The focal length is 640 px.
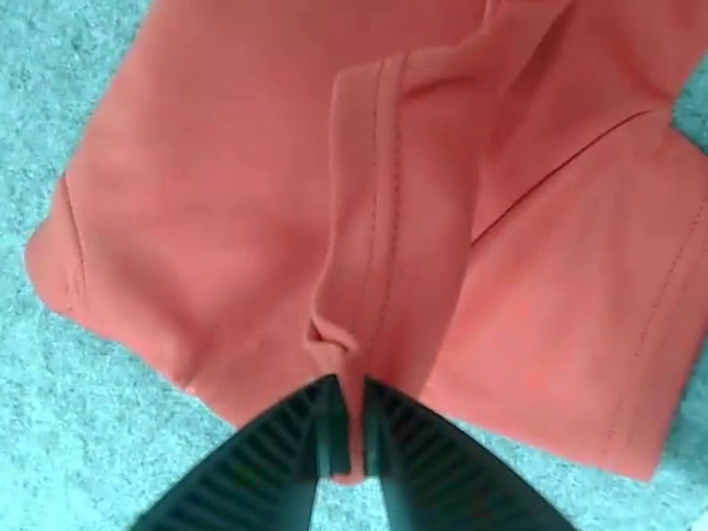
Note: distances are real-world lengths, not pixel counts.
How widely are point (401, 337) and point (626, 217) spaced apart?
8.8 cm

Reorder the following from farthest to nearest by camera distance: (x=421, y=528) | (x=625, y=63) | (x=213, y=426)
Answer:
(x=213, y=426)
(x=625, y=63)
(x=421, y=528)

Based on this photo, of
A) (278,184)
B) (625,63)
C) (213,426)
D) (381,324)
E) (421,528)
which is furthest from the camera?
(213,426)

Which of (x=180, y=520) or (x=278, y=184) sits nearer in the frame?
(x=180, y=520)

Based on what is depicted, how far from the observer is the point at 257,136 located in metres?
0.203

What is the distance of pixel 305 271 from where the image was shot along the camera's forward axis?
0.208m

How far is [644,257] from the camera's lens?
19.3 centimetres

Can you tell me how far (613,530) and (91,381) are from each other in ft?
0.707

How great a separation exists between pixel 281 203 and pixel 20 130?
0.115m

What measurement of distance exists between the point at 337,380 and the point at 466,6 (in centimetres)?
11.6

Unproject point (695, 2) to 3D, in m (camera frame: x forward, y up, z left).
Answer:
(0.187, 0.078, -0.101)

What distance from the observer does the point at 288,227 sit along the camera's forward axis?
8.12 inches

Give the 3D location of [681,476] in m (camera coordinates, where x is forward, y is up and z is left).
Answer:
(0.222, -0.075, -0.117)

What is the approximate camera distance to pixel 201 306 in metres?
0.213

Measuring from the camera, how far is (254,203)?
207 mm

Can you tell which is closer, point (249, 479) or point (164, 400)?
point (249, 479)

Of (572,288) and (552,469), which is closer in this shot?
(572,288)

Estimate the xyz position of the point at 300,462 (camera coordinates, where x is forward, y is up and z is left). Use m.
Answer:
(0.107, -0.033, 0.009)

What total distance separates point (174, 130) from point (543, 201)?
117mm

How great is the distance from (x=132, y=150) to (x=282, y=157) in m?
0.050

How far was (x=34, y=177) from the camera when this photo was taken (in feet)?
0.830

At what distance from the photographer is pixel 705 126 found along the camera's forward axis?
0.195 metres

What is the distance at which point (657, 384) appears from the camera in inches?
8.26
